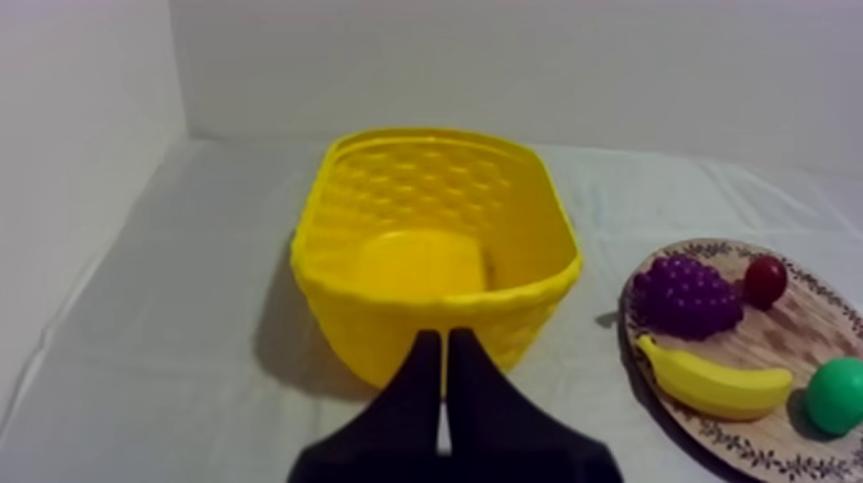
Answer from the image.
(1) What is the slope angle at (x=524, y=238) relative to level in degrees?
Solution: 77°
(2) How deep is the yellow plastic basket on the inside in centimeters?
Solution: 11.3 cm
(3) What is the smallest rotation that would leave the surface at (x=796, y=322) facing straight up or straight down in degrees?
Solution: 2°
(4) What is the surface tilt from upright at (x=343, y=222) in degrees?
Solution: 12°
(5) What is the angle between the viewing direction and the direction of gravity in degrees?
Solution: 53°
